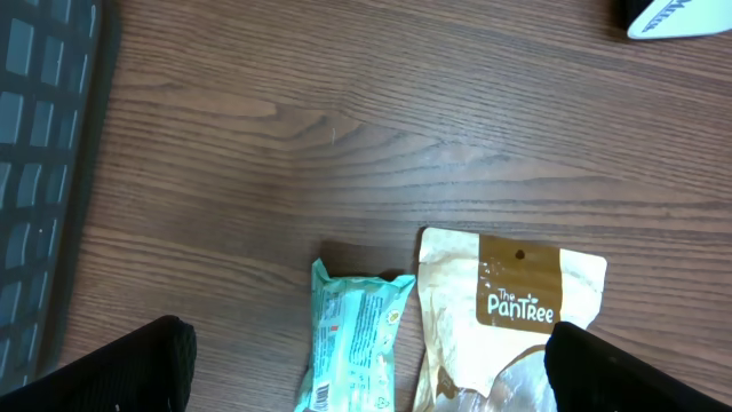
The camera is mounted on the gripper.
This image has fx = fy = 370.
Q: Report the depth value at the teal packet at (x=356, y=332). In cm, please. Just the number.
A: 27.2
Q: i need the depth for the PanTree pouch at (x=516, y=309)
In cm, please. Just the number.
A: 27.2
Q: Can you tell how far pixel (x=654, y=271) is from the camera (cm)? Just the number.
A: 30.2
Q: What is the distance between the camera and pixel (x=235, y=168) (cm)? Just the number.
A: 28.9
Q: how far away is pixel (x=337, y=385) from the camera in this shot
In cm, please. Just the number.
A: 28.0
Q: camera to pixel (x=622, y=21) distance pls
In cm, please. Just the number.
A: 28.9
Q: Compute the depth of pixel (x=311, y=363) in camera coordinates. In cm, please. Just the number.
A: 28.2
